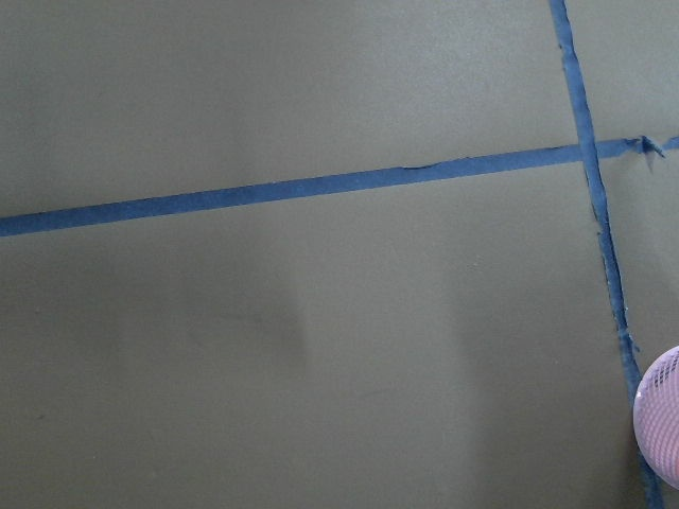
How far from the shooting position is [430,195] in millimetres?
274

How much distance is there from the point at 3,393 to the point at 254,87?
0.206 metres

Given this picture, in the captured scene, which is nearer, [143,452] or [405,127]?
[143,452]

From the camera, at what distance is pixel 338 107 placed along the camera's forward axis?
276 mm

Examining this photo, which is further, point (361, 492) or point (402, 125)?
point (402, 125)

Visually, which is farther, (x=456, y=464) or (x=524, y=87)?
(x=524, y=87)

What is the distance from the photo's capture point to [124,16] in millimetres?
272

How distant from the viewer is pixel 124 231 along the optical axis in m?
0.261

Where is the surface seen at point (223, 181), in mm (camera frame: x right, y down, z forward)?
(-63, -41, 267)

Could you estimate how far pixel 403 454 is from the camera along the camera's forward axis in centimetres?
26.0

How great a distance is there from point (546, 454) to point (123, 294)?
24.1 cm

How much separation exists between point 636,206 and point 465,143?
0.105 meters

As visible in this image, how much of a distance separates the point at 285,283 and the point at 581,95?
20.2 centimetres

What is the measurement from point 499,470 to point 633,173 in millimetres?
184

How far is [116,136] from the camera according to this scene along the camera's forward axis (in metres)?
0.265

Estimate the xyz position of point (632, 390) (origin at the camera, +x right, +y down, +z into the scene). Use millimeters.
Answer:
(162, 74, 271)

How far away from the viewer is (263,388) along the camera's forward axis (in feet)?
0.846

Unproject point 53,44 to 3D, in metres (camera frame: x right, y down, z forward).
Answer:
(-0.156, -0.117, 0.268)

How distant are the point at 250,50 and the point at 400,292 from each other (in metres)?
0.158

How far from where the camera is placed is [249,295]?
0.860 feet

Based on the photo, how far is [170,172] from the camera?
26.5 centimetres
